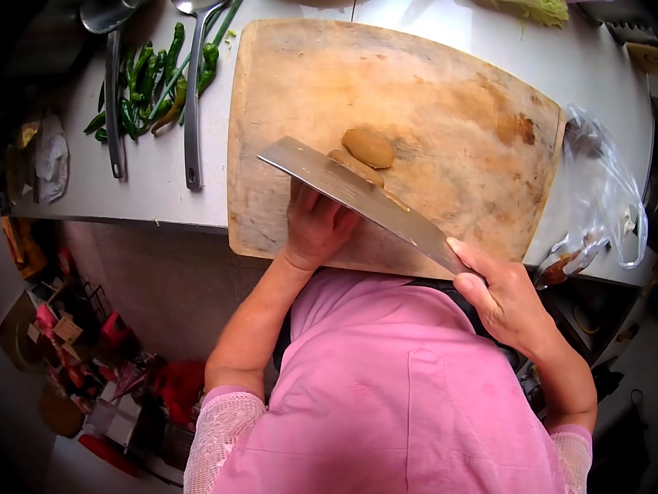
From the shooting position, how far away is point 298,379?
0.673 feet

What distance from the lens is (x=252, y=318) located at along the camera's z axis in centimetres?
29.1

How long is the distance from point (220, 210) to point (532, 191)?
451 mm

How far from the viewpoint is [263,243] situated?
330mm

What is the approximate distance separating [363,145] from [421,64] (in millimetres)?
122

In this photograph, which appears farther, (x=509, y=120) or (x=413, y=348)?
(x=509, y=120)

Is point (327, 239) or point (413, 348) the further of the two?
point (327, 239)

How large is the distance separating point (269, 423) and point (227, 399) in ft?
0.277

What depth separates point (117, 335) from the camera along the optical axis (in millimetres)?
1442

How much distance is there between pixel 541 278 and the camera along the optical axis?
350 mm

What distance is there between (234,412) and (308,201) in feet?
0.718

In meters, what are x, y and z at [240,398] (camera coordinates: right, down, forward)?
(-0.094, 0.156, 0.219)

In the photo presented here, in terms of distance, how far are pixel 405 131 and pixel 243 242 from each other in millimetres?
247

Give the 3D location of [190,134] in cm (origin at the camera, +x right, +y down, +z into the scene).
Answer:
(-18.0, -14.6, 27.1)

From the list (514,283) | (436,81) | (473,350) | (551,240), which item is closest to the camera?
(514,283)

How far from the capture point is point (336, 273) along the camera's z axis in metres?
0.422

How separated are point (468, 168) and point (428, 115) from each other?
0.271 feet

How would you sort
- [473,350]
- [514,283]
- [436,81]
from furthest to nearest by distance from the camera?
1. [436,81]
2. [473,350]
3. [514,283]

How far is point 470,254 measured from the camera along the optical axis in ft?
0.688

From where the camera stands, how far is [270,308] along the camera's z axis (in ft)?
0.956

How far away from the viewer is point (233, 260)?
1.286m

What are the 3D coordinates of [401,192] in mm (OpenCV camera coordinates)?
(85, -65, 288)

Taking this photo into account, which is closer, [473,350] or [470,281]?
[470,281]
